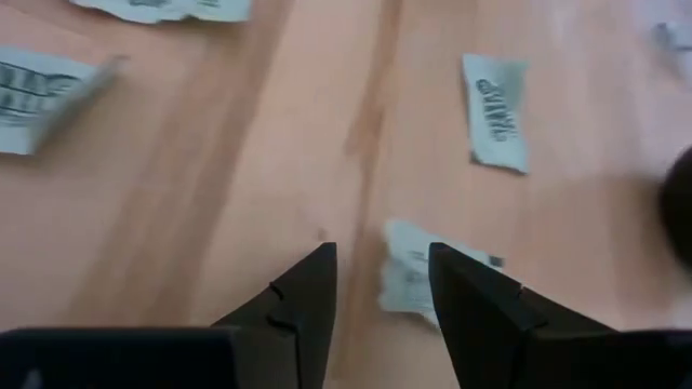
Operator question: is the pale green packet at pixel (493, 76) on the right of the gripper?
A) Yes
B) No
A
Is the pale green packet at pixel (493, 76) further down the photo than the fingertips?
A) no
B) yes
A
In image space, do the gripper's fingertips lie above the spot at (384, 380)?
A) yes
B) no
A
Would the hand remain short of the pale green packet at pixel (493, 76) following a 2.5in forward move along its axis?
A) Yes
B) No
A
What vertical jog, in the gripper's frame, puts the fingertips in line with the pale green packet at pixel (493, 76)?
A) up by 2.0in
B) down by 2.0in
A
